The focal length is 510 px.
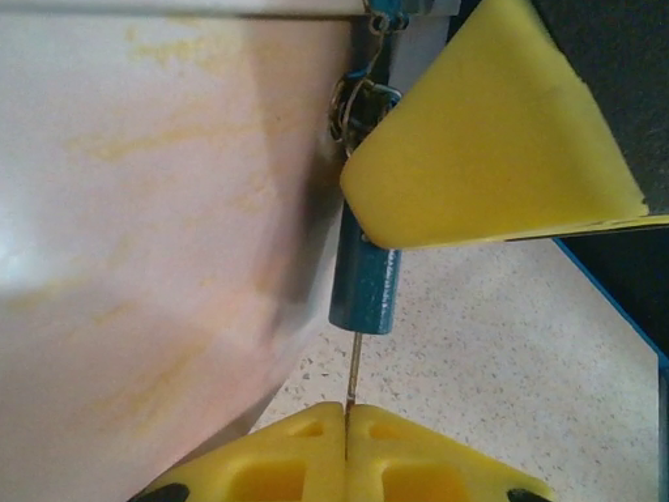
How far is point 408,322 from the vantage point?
324mm

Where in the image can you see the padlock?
[365,284]

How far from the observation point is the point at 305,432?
81mm

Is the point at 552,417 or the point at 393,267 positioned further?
the point at 552,417

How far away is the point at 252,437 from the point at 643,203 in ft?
0.208

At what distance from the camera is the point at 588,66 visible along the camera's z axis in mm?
65

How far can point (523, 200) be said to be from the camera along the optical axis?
0.070 meters

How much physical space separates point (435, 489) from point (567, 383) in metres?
0.382

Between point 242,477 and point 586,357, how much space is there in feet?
1.515

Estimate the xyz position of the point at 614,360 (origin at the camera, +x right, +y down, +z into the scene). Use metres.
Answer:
(0.278, 0.108, 0.499)

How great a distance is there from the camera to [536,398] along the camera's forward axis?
0.360 m

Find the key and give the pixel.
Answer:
[350, 371]

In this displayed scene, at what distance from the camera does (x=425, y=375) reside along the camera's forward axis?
299 millimetres

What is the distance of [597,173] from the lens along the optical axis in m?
0.065

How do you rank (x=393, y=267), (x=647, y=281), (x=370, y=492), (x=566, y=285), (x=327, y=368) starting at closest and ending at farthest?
(x=370, y=492) < (x=393, y=267) < (x=327, y=368) < (x=566, y=285) < (x=647, y=281)

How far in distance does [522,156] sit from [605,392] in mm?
445

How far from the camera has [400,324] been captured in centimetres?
31.8

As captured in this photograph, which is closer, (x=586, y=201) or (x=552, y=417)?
(x=586, y=201)

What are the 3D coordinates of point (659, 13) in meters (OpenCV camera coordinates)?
(0.041, -0.030, 0.062)
